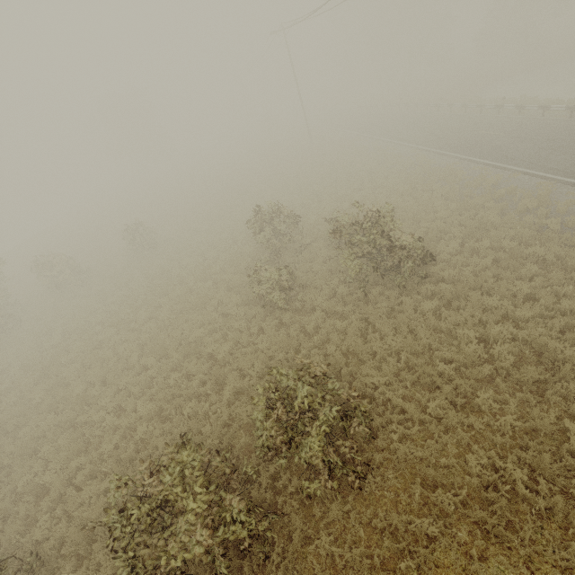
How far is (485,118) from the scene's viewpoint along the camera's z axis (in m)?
24.4

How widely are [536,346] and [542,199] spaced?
846 cm

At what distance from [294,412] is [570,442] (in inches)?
237

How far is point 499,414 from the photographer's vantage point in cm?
738

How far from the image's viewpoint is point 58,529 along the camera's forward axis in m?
8.14

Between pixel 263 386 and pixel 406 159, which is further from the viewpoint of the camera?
pixel 406 159

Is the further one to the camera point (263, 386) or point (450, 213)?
point (450, 213)

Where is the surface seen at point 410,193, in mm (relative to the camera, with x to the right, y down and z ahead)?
(7625, -5837, 17875)

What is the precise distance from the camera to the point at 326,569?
6109 mm

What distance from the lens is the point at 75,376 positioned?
1390 cm

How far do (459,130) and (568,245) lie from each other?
1769 cm

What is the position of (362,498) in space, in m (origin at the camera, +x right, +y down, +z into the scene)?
(1.79, 5.04, 6.88)

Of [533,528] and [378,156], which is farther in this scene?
[378,156]

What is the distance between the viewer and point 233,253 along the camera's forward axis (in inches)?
728

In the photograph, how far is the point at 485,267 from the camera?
37.5 ft

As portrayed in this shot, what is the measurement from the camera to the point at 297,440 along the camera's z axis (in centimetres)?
645

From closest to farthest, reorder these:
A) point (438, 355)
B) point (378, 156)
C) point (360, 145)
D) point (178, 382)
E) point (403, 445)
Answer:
1. point (403, 445)
2. point (438, 355)
3. point (178, 382)
4. point (378, 156)
5. point (360, 145)

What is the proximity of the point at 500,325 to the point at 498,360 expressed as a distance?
150 centimetres

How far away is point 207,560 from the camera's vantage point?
18.2 ft

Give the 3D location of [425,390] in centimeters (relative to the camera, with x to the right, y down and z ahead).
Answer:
(385, 287, 803)

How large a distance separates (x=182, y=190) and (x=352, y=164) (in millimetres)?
22816

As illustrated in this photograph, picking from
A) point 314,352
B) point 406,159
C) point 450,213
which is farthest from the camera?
point 406,159
